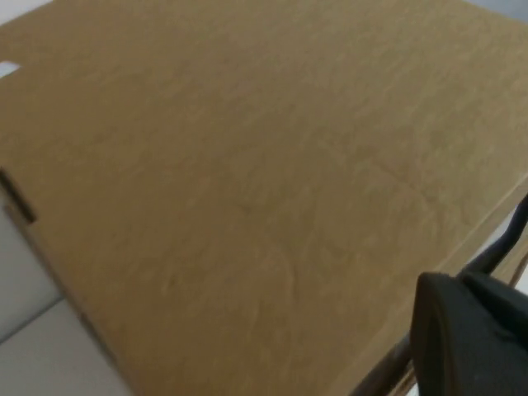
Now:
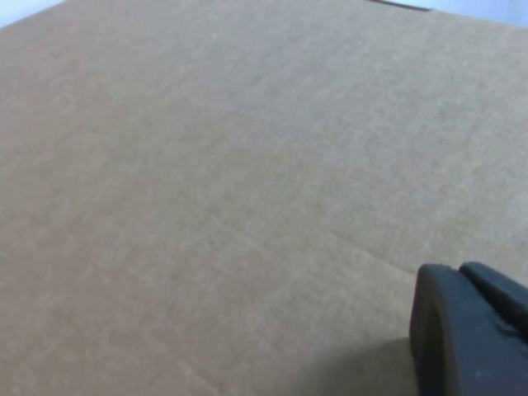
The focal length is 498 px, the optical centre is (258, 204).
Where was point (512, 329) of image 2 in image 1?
on the gripper
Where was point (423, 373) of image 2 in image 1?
on the gripper
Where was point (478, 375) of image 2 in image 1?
on the gripper
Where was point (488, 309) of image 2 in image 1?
on the gripper
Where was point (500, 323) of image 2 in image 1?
on the gripper
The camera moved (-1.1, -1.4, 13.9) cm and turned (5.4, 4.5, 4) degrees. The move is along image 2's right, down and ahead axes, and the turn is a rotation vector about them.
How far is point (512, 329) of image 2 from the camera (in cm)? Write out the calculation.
In image 1: it moves with the camera, so can't triangulate
Estimated depth: about 8.7 cm
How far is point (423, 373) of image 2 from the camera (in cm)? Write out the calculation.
In image 1: it moves with the camera, so can't triangulate
Estimated depth: about 10.8 cm
